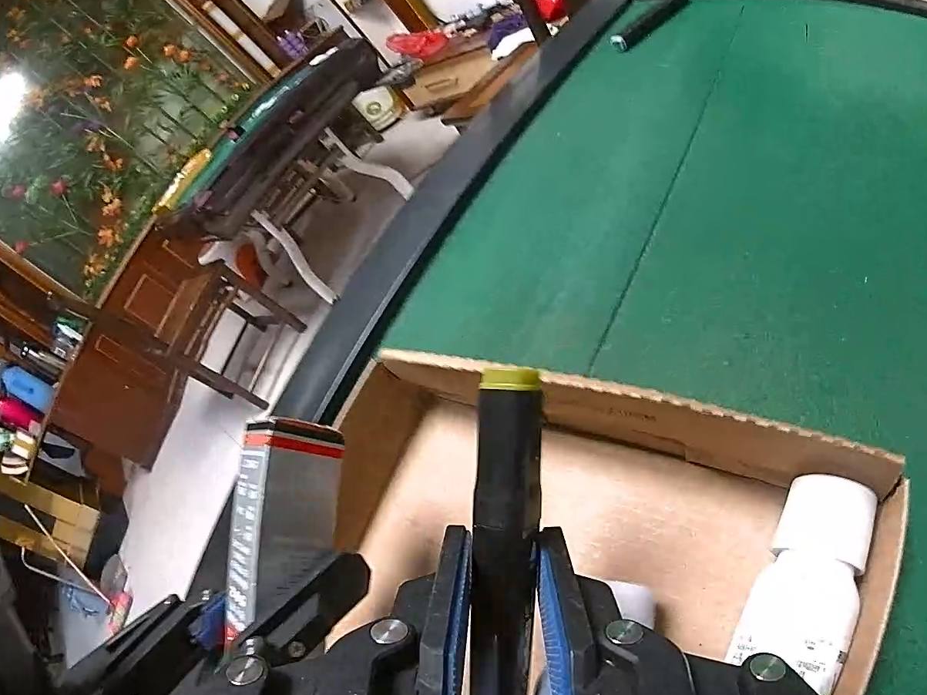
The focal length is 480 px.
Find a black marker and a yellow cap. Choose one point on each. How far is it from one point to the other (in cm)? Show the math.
Black marker: pixel (639, 32), depth ≈ 29.4 cm
Yellow cap: pixel (524, 381), depth ≈ 11.3 cm
Difference across the image ≈ 34.2 cm
Depth difference = 29.4 - 11.3 = 18.1 cm
Total distance = √(difference across the image² + depth difference²) = √(34.2² + 18.1²) = 38.7 cm
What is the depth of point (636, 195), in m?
0.22
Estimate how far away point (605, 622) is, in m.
0.09
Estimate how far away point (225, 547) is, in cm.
25.5
